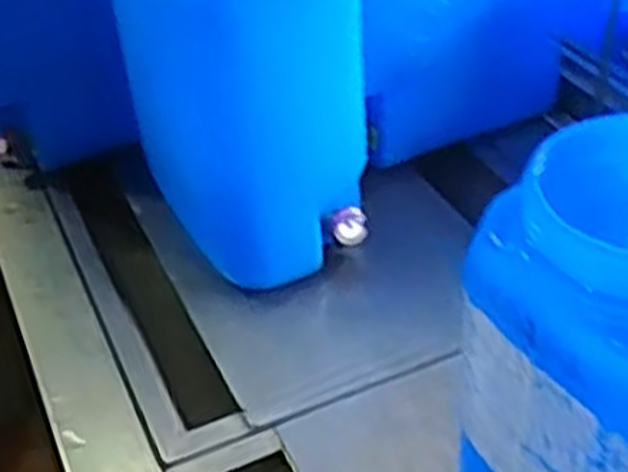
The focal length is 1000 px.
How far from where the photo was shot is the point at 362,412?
3.014 feet

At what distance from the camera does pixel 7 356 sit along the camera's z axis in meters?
1.55

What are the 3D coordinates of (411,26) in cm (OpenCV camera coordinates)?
(10.1, -21.8, 103.1)

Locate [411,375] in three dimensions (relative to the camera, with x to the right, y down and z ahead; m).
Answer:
(0.089, 0.128, 0.939)

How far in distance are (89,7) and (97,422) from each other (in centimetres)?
56.8

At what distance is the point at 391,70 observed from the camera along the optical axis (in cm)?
104.7

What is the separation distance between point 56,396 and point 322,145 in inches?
13.58

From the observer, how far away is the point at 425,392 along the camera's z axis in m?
0.93

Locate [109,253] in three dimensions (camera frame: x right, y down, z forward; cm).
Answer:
(-24.0, 2.1, 116.2)

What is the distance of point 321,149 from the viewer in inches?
37.79

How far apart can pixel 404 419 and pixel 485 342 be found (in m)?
0.38

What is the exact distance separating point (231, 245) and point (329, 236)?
0.337ft

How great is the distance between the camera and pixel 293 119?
92.7 cm

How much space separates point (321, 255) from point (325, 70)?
0.22 meters

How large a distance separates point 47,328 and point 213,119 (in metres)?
0.29

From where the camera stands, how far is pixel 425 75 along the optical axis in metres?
1.07

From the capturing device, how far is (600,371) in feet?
1.54

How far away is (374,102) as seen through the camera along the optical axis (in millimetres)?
1067
